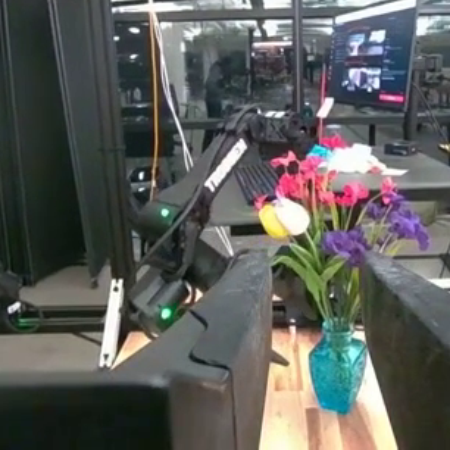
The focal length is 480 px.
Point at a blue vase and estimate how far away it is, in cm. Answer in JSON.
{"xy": [337, 355], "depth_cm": 65.4}
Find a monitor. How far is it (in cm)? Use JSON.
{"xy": [374, 31], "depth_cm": 142.5}
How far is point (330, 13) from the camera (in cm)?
344.6
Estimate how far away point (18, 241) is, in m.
2.656
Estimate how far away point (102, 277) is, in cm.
282.5
